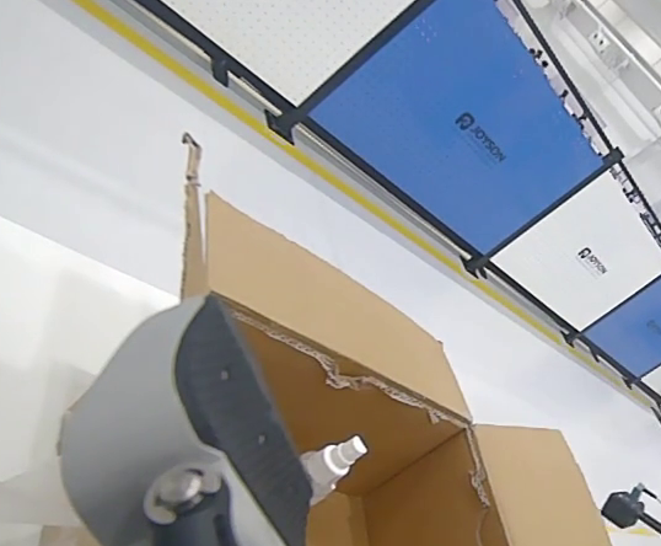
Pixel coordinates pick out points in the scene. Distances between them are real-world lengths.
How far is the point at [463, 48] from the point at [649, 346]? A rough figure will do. 3.1 meters.
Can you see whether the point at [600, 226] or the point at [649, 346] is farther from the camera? The point at [649, 346].
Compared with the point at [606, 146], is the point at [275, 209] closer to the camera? Yes.
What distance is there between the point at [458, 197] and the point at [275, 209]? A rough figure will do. 1.2 meters.
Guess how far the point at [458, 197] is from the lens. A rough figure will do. 3.2 meters.
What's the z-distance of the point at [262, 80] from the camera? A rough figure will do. 2.6 meters.
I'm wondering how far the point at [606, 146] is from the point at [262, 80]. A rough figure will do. 1.8 meters.
